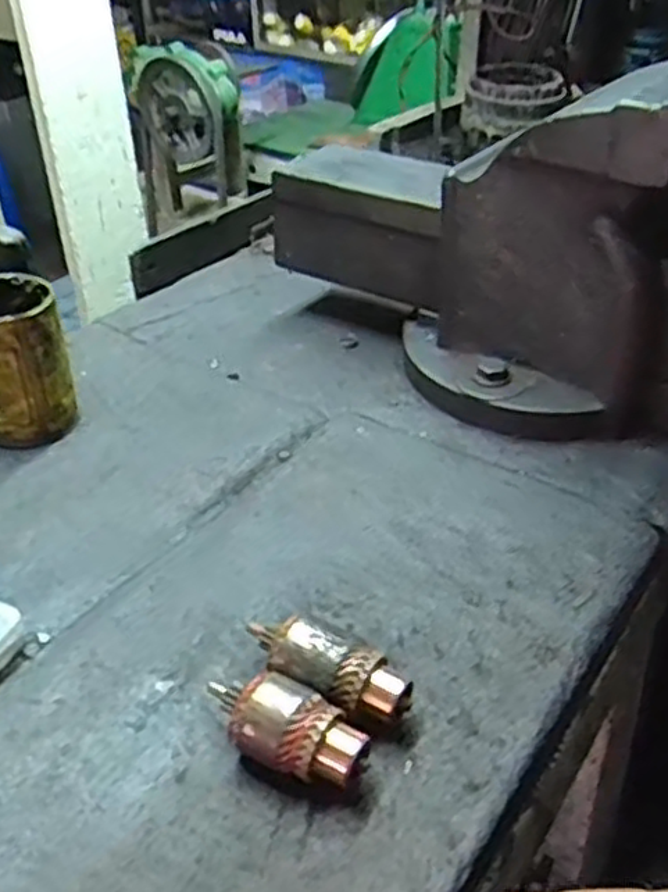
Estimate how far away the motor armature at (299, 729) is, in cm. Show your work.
Endpoints: (207, 685), (365, 765)
True span ≈ 9.5 cm
Span in the image = √((365 - 207)² + (765 - 685)²) = 177 px
Focal length ≈ 860 px
Depth = focal length × true span / span in the image = 860 × 9.5 / 177 = 46.2 cm
